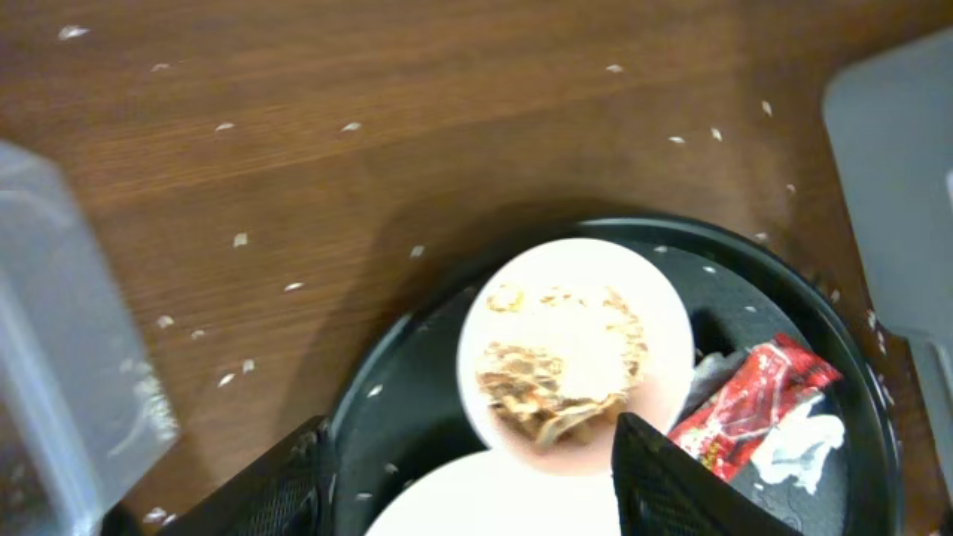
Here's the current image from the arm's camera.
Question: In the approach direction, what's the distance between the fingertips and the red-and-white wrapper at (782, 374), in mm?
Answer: 150

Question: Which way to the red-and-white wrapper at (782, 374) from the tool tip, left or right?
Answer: right

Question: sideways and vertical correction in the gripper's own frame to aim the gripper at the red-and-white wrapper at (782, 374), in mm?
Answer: right: 176 and down: 103

